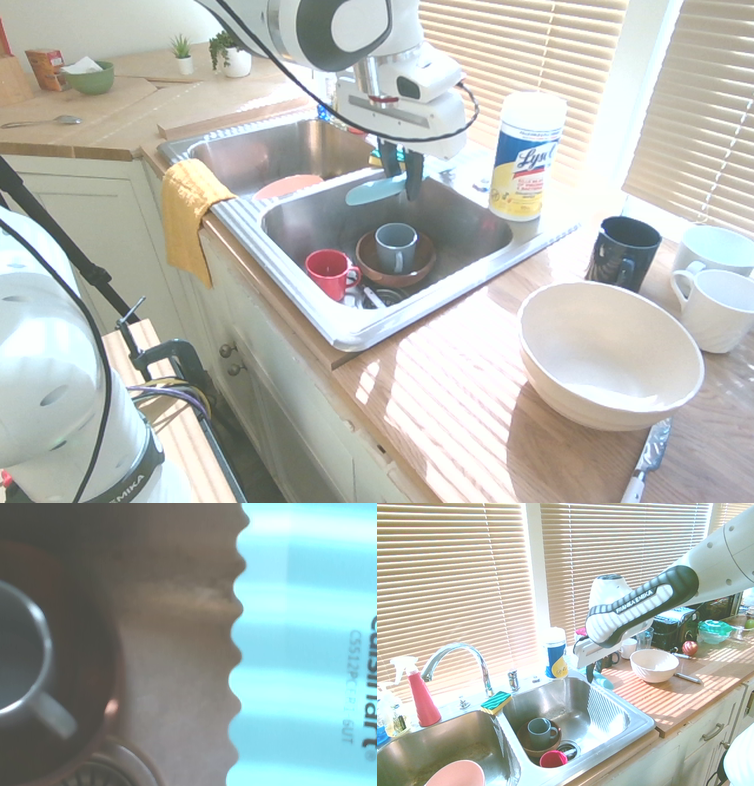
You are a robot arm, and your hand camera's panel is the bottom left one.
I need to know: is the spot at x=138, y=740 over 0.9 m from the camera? no
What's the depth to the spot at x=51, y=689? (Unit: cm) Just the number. 40.6
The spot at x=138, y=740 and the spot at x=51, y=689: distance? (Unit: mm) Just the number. 90
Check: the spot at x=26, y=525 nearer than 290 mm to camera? no
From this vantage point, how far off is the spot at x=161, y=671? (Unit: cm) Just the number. 48.3
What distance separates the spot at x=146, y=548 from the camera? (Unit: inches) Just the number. 19.5
